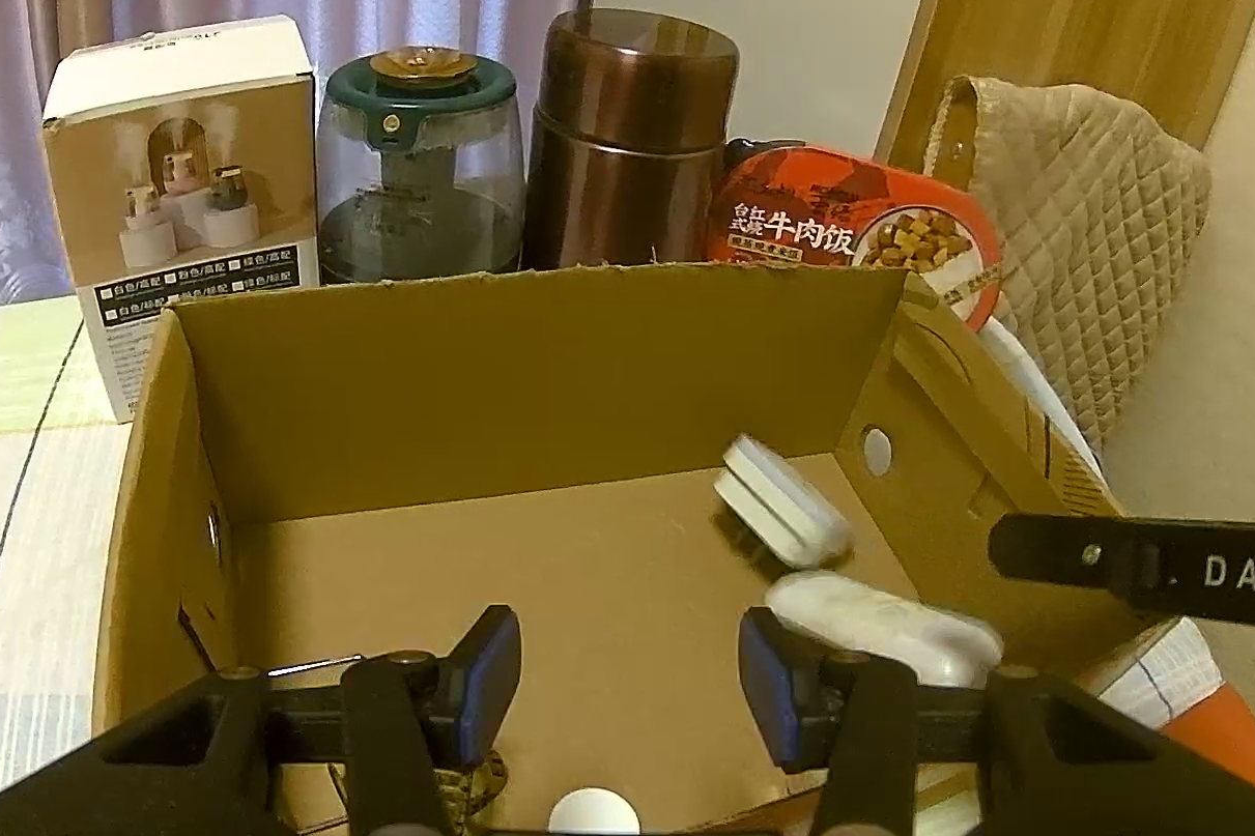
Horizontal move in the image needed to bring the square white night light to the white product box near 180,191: left.
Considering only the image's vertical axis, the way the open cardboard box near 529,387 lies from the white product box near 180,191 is down.
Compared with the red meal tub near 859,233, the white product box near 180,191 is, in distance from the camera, closer.
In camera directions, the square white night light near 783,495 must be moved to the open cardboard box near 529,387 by 111 millimeters to the left, 47 millimeters up and 11 millimeters back.
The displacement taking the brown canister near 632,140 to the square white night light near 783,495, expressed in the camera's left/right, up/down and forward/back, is 67 millimeters to the right, 181 millimeters down and 46 millimeters back.
